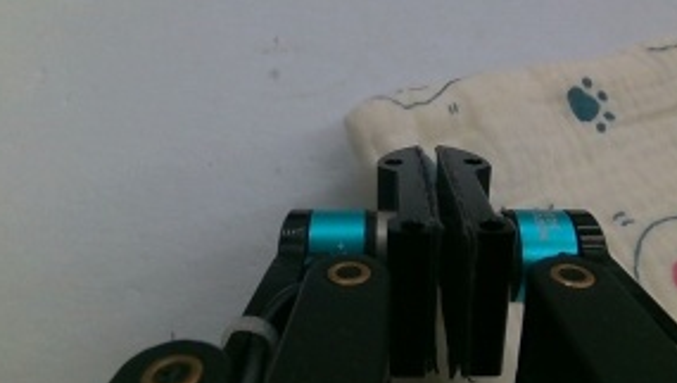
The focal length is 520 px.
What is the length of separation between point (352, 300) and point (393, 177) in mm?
35

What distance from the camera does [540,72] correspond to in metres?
0.152

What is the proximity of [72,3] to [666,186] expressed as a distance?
171 millimetres

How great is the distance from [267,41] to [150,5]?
3.4 cm

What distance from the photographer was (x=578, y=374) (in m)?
0.057

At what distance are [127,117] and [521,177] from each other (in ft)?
0.327

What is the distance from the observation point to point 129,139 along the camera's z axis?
0.409ft

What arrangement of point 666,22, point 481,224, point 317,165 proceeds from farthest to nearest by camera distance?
point 666,22
point 317,165
point 481,224

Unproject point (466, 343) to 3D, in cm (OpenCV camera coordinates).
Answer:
(2.0, 2.4, 8.0)

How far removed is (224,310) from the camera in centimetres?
10.7

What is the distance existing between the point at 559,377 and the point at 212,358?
0.137ft

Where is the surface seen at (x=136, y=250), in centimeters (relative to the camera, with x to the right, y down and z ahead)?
(-4.2, 1.2, 11.2)

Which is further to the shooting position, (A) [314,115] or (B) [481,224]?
(A) [314,115]

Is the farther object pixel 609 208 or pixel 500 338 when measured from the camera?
pixel 609 208

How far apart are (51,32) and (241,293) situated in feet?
0.288

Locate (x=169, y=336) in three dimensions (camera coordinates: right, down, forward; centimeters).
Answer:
(-3.2, 2.8, 10.4)

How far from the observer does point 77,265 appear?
109 millimetres

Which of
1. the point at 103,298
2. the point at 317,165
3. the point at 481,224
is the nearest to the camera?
the point at 481,224

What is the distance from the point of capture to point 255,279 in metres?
0.111

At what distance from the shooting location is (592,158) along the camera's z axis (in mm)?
138

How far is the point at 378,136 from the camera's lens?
0.128 m

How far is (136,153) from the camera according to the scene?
0.403ft

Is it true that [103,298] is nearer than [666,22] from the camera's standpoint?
Yes
